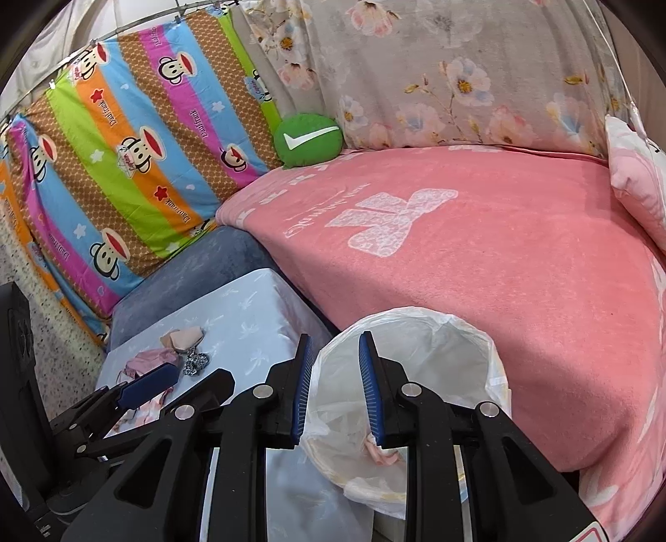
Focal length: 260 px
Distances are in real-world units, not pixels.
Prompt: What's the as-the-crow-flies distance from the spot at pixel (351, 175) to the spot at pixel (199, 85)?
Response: Close to 33.9 in.

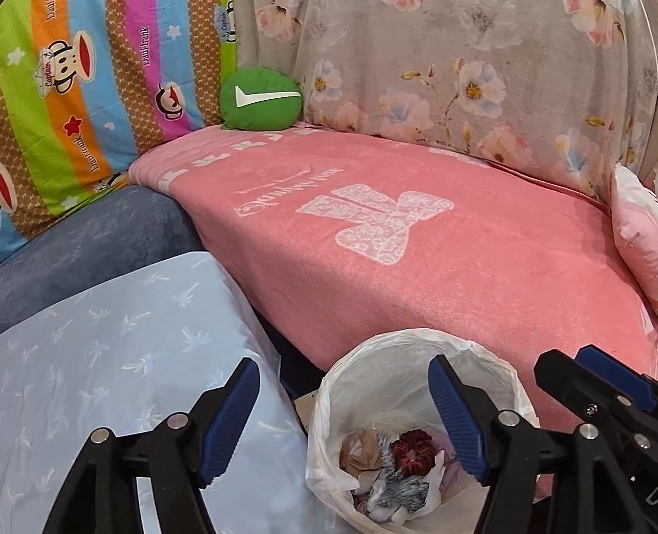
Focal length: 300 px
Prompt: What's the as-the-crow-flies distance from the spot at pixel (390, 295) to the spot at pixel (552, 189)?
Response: Close to 27.2 in.

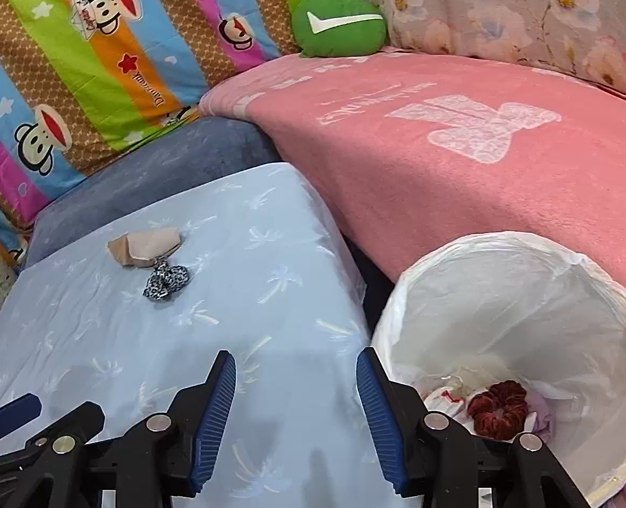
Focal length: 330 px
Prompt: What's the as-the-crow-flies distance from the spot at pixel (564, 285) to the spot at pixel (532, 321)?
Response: Close to 2.6 in.

